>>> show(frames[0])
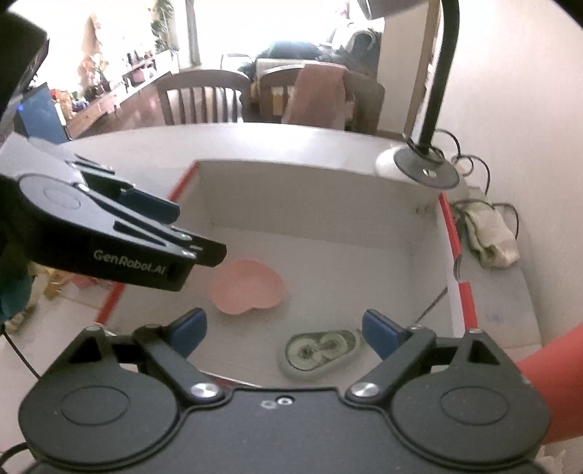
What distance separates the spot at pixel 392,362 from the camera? 67 mm
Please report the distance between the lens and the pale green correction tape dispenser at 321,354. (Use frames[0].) 236 mm
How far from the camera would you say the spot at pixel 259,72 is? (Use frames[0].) 1500 mm
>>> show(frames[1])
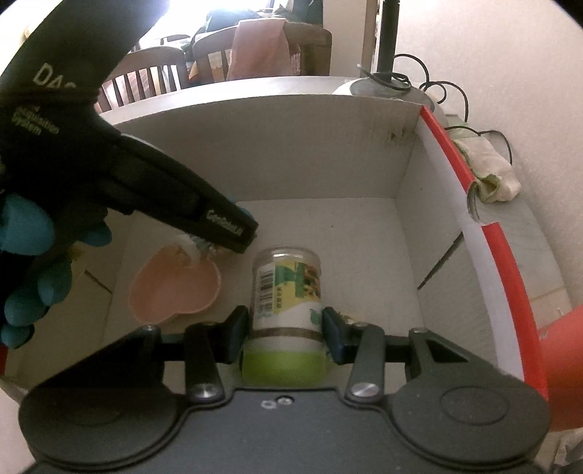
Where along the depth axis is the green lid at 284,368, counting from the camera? 105 mm
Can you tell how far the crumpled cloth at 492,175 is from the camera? 233 mm
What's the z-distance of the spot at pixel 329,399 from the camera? 54 mm
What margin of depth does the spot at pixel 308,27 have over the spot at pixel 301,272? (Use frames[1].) 488 mm
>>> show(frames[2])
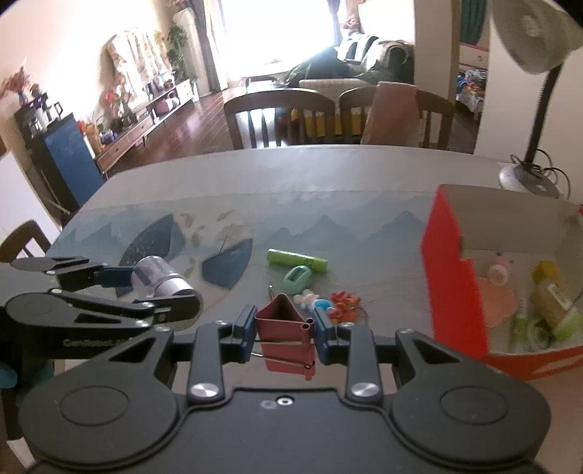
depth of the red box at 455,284 215 mm
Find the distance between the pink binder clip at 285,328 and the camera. 123 mm
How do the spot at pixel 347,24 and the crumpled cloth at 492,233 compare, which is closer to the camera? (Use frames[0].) the crumpled cloth at 492,233
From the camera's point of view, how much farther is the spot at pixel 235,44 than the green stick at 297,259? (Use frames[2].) 3151 mm
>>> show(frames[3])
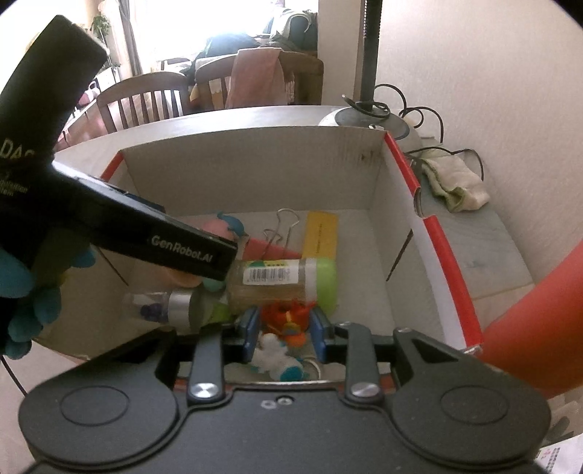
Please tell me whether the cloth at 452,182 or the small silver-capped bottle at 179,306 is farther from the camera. the cloth
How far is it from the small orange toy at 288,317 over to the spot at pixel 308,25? 1902 mm
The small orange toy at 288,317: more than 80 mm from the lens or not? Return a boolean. true
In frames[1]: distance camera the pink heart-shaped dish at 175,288 186 mm
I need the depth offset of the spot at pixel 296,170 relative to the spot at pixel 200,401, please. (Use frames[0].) 218 mm
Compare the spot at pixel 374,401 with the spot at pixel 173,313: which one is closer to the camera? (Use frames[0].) the spot at pixel 374,401
